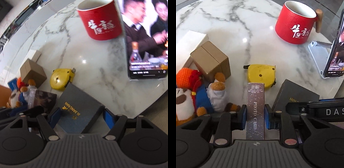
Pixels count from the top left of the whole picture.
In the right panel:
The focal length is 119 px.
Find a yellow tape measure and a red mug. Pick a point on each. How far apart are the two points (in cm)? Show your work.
Yellow tape measure: pixel (261, 74), depth ≈ 22.2 cm
Red mug: pixel (297, 22), depth ≈ 22.9 cm
Gap across the image ≈ 14.2 cm
Depth gap = 22.9 - 22.2 = 0.7 cm
Straight-line distance = sqrt(gap across the image^2 + depth gap^2) = sqrt(14.2^2 + 0.7^2) = 14.2 cm
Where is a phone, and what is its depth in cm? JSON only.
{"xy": [343, 44], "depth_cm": 18.9}
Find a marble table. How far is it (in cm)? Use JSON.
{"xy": [227, 20], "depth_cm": 31.8}
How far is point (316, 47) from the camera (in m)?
0.291
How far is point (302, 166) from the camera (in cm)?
4.0
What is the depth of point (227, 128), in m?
0.075
